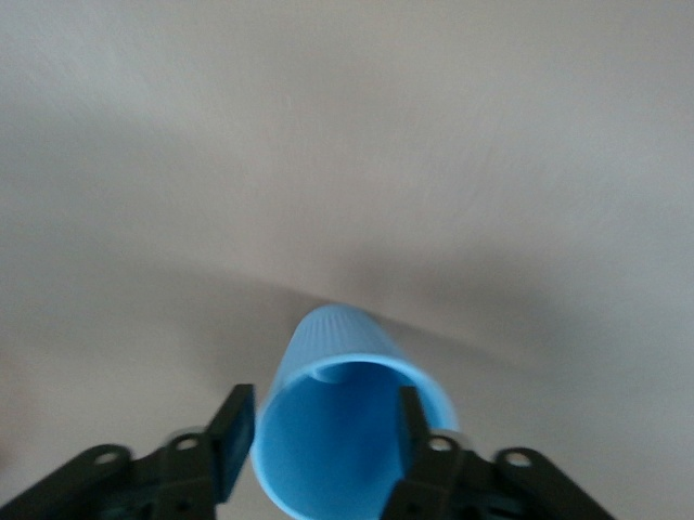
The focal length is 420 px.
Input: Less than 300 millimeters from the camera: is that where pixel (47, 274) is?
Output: yes
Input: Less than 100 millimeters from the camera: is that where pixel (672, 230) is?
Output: no
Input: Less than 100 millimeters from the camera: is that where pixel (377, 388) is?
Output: no
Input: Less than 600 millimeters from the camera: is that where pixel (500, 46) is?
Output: yes
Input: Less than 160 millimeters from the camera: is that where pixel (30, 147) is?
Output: no
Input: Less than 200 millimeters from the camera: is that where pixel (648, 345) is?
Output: no
